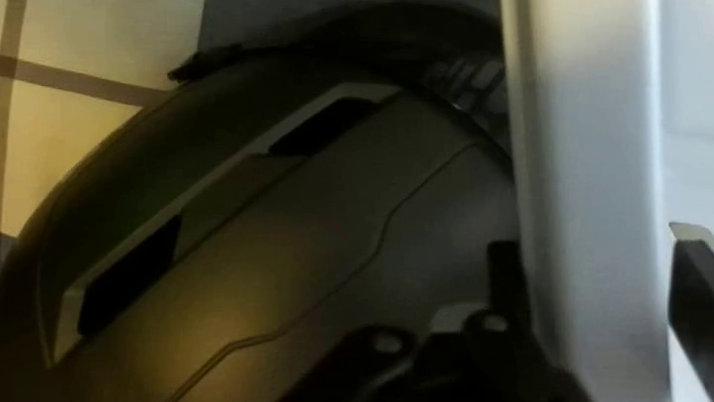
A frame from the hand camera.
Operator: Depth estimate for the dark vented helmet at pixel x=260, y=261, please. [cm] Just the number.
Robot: 24
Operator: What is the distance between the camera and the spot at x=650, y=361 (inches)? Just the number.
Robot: 6
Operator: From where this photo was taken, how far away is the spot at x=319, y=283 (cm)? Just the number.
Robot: 23
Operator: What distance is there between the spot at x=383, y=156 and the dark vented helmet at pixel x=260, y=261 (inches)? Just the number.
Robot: 2
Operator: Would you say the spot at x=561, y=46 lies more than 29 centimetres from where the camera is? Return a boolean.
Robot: false
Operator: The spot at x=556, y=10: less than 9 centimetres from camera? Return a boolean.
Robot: false
